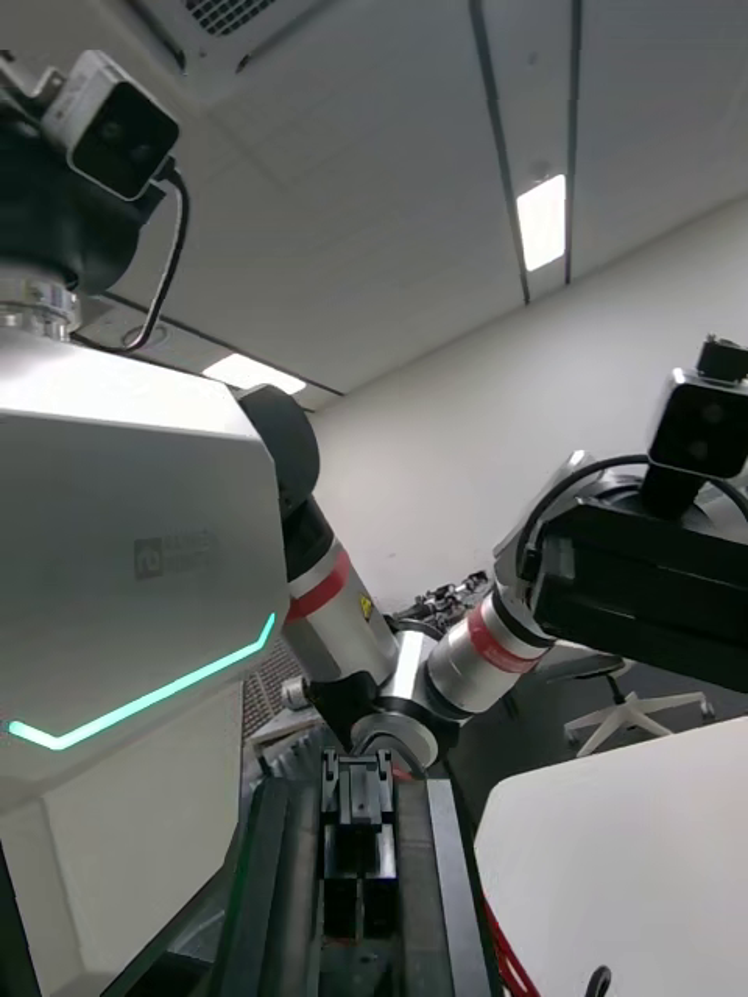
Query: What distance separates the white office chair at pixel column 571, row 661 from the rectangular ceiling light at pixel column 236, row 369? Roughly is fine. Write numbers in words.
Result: One hundred seven inches.
